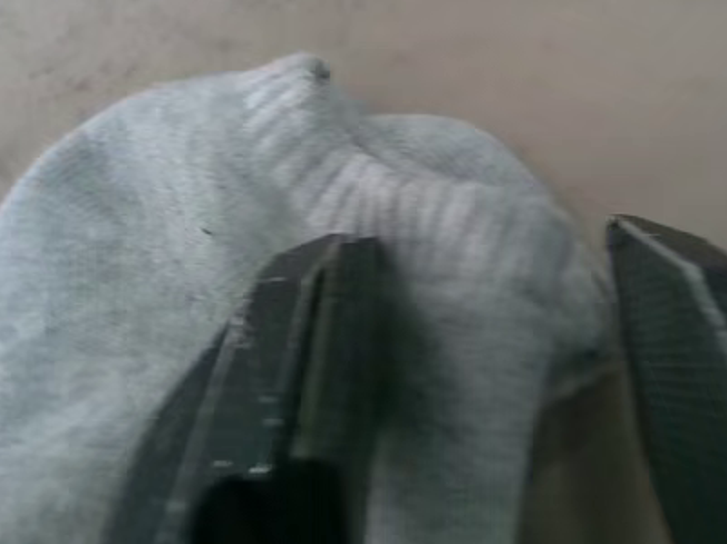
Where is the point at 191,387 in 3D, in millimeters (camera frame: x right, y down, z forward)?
(-16, 10, 68)

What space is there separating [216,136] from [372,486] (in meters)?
0.057

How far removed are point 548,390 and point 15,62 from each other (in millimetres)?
139

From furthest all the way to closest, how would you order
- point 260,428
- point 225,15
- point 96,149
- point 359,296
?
point 225,15 → point 96,149 → point 359,296 → point 260,428

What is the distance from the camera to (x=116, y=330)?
10.6cm

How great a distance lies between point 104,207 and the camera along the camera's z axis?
0.113 meters

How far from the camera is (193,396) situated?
0.220ft

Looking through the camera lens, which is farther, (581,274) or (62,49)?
(62,49)

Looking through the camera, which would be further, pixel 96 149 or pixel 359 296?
pixel 96 149

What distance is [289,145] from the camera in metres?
0.107

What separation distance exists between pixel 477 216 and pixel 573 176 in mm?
28

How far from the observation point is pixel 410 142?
10.6cm

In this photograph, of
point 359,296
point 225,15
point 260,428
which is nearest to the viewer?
point 260,428

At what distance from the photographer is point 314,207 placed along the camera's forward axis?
0.104m

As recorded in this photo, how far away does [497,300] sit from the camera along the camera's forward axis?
8.8cm

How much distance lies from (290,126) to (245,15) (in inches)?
2.17

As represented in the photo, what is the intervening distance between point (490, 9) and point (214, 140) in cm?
6.0

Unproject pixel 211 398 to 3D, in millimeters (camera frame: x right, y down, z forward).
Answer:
(-13, 11, 66)

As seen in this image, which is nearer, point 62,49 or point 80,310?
point 80,310

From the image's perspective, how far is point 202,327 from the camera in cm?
10.2

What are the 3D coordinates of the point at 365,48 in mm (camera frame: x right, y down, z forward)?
(0, -44, 137)

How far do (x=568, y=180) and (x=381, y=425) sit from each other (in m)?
0.051

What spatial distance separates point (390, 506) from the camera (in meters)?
0.086
